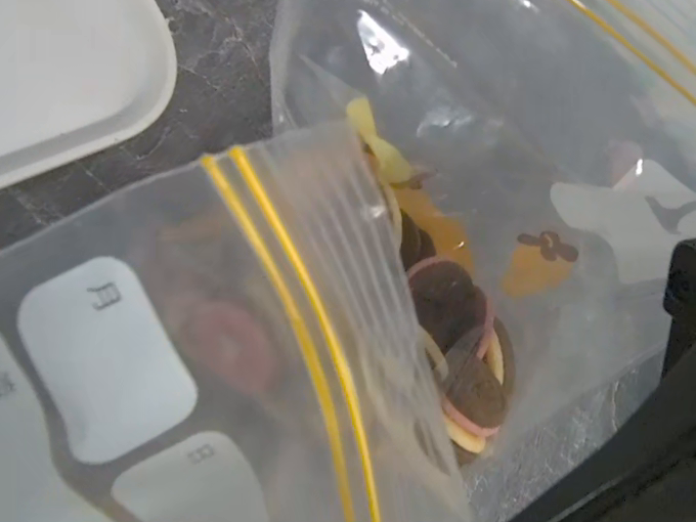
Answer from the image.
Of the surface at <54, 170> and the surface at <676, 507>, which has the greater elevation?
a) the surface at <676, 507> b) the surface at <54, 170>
a
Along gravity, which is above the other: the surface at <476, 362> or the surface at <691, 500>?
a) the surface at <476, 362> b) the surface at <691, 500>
b
